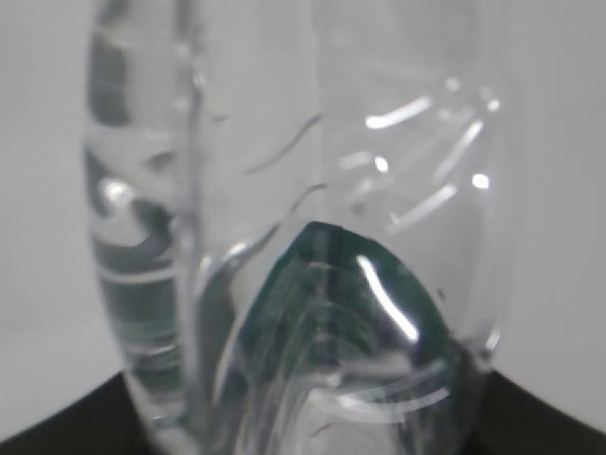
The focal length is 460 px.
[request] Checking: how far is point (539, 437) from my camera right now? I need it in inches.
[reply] 2.4 inches
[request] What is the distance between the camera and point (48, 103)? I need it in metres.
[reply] 0.287 metres
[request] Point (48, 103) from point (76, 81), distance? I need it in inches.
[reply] 1.1 inches
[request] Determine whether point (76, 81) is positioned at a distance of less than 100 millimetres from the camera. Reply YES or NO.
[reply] NO
